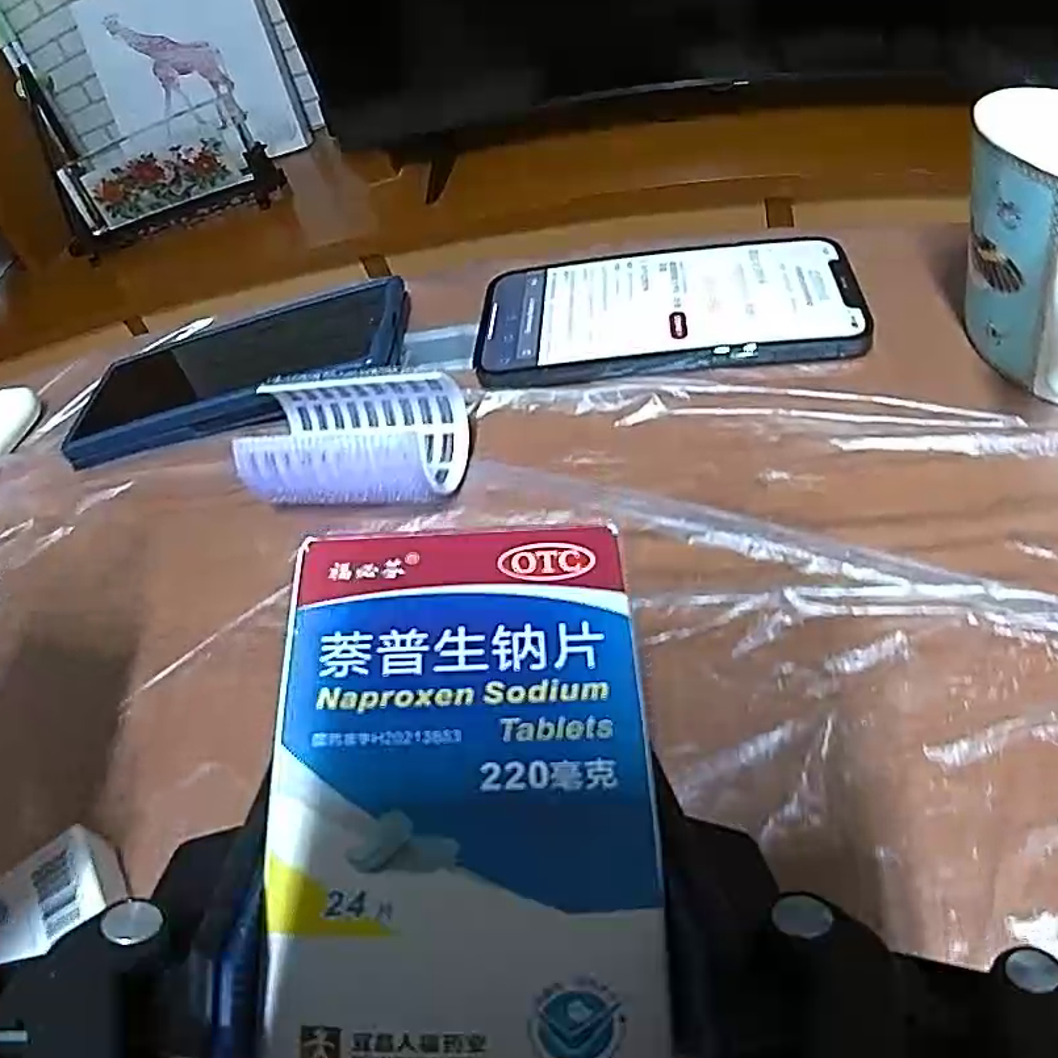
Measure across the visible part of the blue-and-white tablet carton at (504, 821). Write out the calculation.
True size: about 4.4 cm
Edge pixels: (267, 830), (654, 816)
Size in the image = sqrt((654 - 267)^2 + (830 - 816)^2) = 387 px
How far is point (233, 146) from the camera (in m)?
1.226
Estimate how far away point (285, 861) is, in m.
0.086
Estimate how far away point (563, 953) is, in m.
0.079
